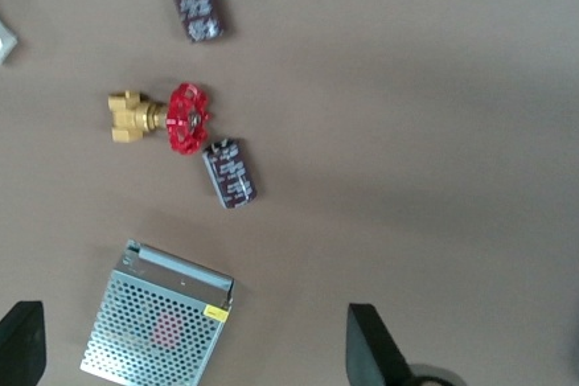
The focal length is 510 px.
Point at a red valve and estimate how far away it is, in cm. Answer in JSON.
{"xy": [187, 109], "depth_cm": 35.8}
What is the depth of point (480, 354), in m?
0.44
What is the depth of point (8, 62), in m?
0.40
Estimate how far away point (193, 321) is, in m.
0.42
